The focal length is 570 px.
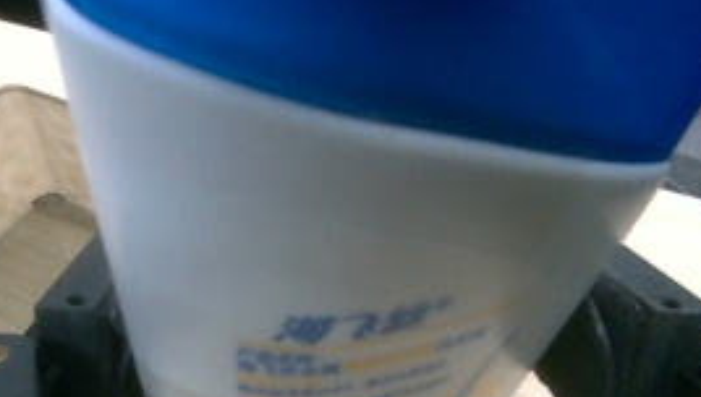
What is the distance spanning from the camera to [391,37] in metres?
0.04

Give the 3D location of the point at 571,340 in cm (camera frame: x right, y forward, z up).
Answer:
(3.2, 8.7, -2.1)

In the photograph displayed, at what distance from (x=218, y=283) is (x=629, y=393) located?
0.189 feet

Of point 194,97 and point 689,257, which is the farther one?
point 689,257

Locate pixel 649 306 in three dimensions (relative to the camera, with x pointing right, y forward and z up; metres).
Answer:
(0.038, 0.076, -0.014)

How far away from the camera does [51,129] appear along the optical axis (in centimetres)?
28.5

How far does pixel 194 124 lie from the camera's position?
4.2 cm

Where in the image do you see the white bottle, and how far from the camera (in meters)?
(351, 280), 0.051 meters

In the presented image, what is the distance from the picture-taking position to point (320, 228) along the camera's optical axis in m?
0.05

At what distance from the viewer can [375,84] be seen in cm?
4.3

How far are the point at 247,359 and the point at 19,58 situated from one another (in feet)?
1.53

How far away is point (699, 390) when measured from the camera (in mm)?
73

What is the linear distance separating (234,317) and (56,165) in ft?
0.97

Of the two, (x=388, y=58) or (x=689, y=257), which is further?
(x=689, y=257)

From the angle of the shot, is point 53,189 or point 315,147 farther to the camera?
point 53,189

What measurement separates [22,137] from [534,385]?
28.6 centimetres

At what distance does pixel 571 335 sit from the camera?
3.42 inches

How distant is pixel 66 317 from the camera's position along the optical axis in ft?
0.22
